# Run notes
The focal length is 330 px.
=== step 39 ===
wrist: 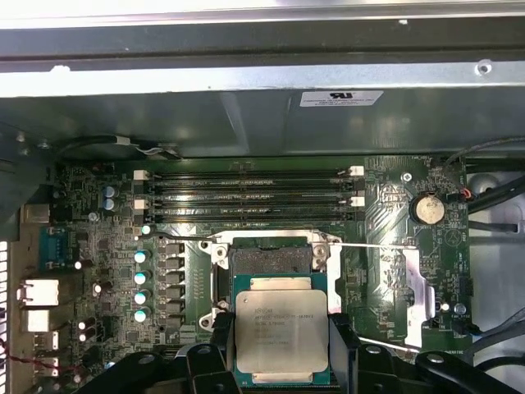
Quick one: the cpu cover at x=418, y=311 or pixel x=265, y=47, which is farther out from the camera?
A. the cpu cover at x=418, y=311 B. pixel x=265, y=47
A. the cpu cover at x=418, y=311
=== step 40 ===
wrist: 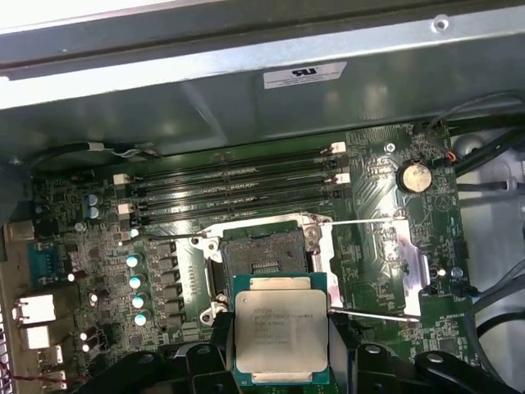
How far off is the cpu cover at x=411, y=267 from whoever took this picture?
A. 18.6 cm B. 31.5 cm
A. 18.6 cm
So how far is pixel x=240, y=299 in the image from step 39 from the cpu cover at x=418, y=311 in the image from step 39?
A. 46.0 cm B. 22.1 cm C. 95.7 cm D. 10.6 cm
D. 10.6 cm
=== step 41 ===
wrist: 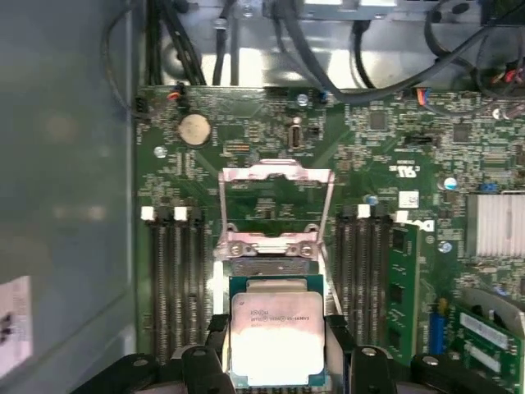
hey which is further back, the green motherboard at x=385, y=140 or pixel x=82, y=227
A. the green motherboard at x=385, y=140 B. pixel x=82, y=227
A. the green motherboard at x=385, y=140
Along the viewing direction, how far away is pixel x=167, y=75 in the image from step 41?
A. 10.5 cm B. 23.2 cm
B. 23.2 cm
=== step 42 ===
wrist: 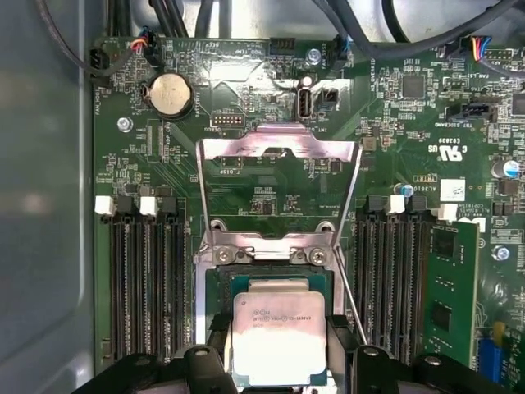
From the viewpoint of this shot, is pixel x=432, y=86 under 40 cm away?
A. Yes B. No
A. Yes
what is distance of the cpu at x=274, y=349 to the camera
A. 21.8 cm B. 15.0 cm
B. 15.0 cm
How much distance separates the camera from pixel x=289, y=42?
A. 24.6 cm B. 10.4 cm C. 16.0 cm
C. 16.0 cm
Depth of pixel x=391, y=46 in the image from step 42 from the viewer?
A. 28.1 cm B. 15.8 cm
B. 15.8 cm
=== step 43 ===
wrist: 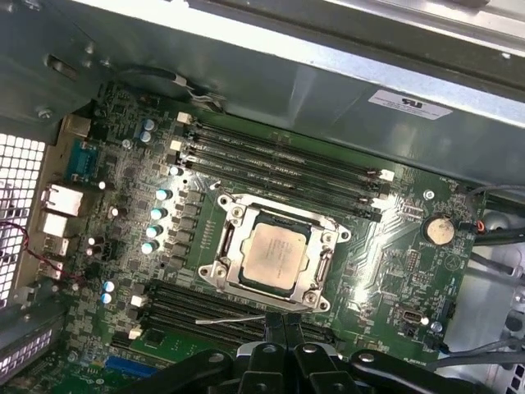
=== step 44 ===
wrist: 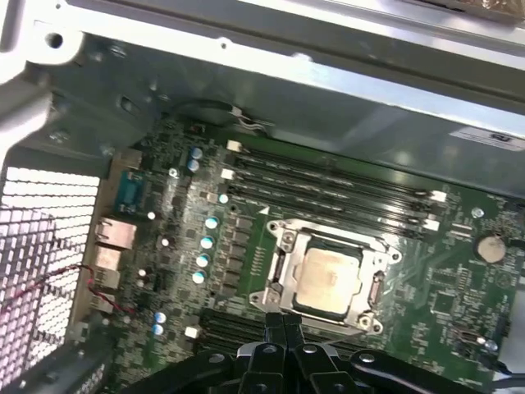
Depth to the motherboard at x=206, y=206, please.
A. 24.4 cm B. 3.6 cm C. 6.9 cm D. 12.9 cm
A. 24.4 cm
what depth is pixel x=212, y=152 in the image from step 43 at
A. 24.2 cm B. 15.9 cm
A. 24.2 cm
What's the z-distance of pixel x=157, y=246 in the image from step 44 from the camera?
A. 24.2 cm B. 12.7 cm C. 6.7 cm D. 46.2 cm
A. 24.2 cm
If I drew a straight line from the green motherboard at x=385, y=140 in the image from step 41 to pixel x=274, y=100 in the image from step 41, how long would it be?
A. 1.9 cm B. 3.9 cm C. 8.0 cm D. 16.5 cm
C. 8.0 cm
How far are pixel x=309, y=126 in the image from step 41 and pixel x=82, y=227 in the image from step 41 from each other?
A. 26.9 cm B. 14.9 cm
B. 14.9 cm
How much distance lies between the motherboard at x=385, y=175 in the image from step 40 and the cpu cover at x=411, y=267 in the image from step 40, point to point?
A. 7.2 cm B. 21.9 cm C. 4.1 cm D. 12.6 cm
A. 7.2 cm
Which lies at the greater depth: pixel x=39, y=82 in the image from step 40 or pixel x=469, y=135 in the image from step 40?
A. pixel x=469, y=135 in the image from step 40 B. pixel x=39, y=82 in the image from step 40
A. pixel x=469, y=135 in the image from step 40
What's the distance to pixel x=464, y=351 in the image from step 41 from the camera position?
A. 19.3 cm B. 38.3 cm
A. 19.3 cm
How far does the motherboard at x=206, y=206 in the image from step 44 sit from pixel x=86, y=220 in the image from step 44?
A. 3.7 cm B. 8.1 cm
B. 8.1 cm
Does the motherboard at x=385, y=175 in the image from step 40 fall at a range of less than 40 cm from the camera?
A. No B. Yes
B. Yes
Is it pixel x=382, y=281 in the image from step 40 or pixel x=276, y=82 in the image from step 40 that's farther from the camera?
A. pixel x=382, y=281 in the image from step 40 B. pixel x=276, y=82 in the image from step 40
A. pixel x=382, y=281 in the image from step 40
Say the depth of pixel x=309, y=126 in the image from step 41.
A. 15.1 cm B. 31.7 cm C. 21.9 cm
C. 21.9 cm
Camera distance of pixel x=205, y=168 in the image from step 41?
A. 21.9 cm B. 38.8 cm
A. 21.9 cm
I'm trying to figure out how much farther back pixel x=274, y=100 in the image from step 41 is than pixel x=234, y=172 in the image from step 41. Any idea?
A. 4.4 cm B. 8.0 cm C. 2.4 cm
A. 4.4 cm
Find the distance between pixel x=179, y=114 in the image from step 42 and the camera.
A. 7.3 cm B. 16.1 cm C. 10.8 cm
B. 16.1 cm
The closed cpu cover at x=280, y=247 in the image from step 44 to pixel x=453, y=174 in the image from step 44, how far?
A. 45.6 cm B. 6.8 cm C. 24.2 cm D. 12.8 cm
D. 12.8 cm
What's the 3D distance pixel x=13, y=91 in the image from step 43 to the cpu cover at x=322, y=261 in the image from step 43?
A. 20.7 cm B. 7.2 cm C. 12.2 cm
A. 20.7 cm
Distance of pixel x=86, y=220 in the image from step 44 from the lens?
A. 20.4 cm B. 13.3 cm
A. 20.4 cm
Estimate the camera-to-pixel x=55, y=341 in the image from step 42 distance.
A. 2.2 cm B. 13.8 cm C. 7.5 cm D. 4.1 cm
B. 13.8 cm
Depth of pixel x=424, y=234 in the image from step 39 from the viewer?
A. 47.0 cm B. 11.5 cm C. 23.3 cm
C. 23.3 cm
